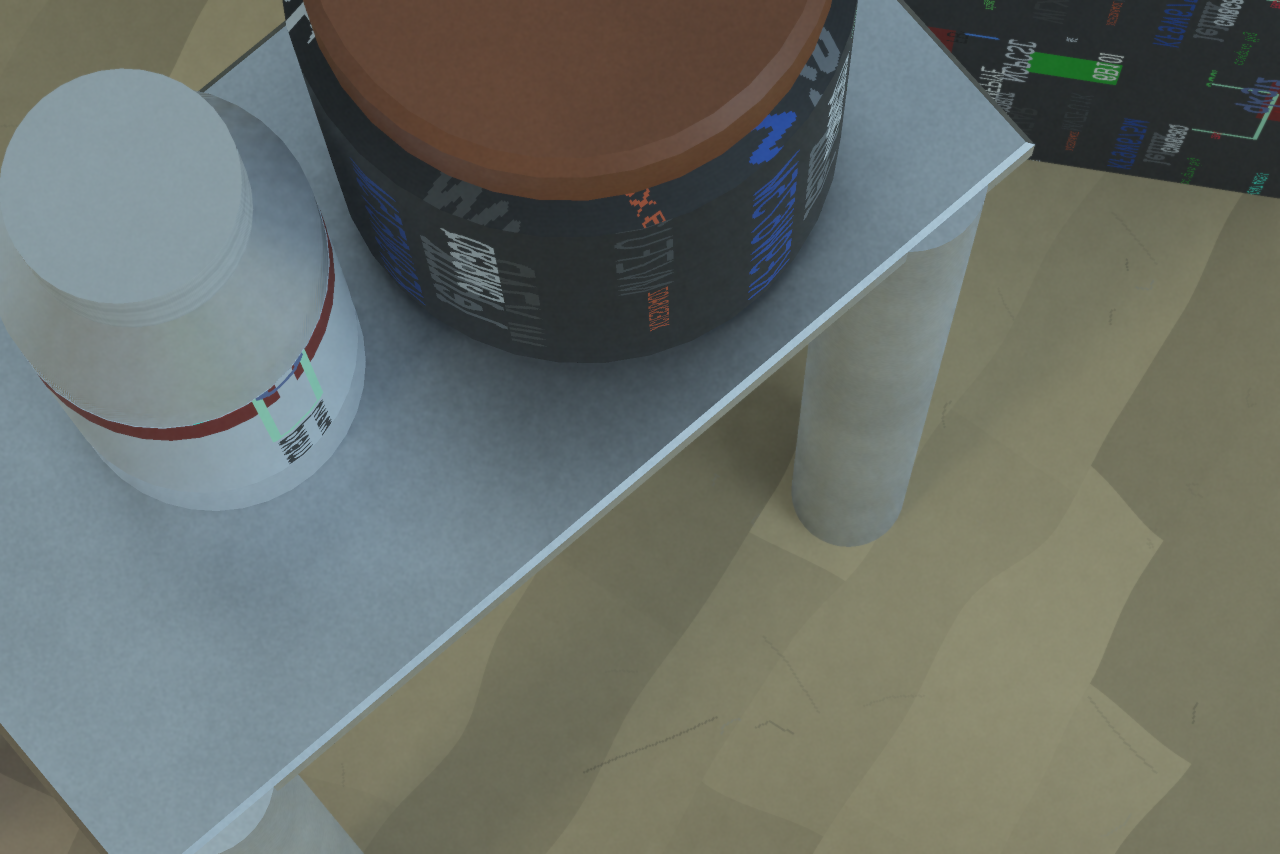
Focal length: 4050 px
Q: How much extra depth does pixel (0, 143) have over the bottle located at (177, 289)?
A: approx. 14.8 inches
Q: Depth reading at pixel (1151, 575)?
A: approx. 33.5 inches
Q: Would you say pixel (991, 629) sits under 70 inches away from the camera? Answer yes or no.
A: yes
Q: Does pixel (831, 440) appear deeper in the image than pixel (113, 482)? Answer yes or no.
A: yes
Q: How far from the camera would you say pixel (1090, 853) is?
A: approx. 33.0 inches
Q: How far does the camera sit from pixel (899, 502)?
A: approx. 32.6 inches
